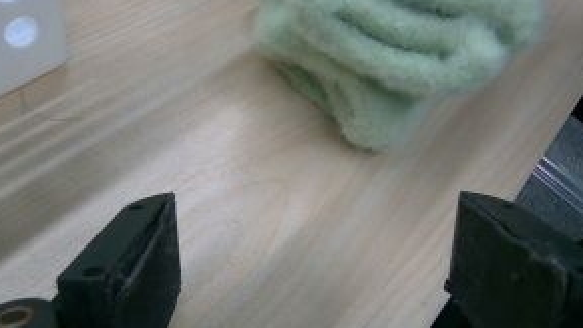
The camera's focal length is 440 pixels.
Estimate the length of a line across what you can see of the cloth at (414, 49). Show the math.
True span ≈ 8.0 cm
Edges: (262, 49), (519, 49)
Span in the image = 519 - 262 = 257 px
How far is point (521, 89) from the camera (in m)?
0.198
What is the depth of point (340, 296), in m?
0.126
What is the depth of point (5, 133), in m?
0.122
